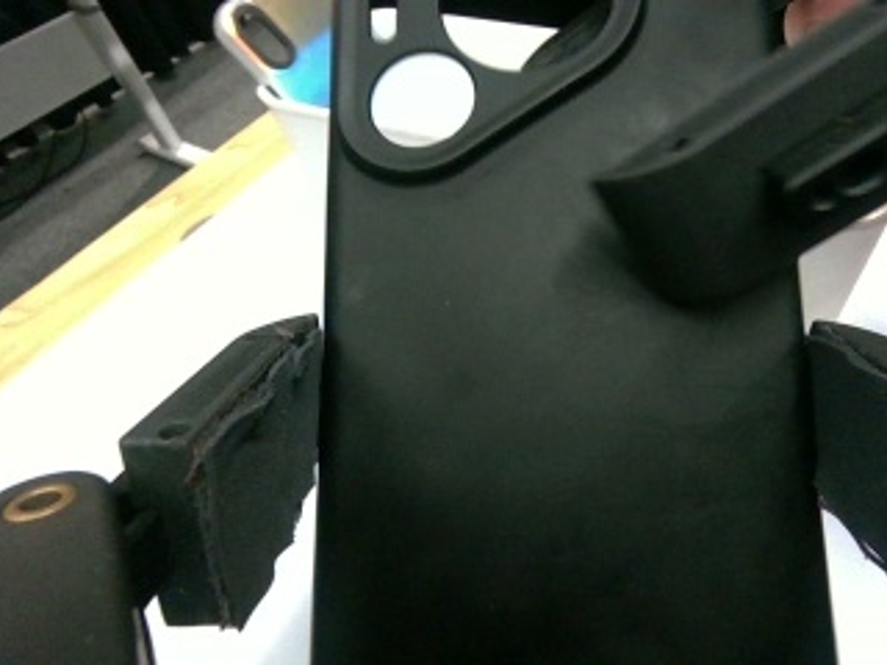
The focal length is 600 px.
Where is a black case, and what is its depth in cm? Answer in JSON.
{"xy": [566, 505], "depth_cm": 8.8}
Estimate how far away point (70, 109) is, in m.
1.800
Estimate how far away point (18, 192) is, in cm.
166.8
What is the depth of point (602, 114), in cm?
9.9
